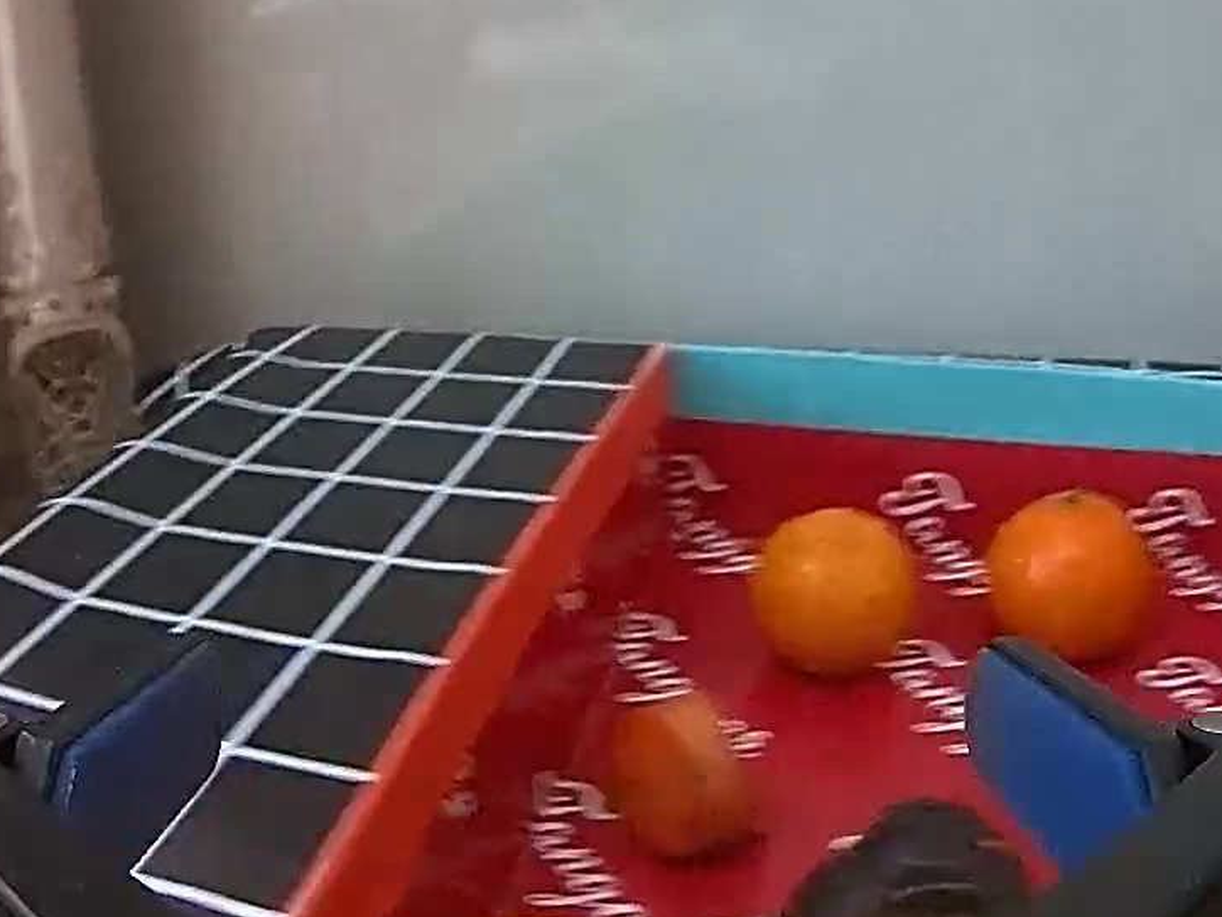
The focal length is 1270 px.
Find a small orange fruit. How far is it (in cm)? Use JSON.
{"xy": [838, 580], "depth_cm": 27.9}
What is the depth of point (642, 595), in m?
0.33
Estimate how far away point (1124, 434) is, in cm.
31.7
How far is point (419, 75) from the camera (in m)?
0.56
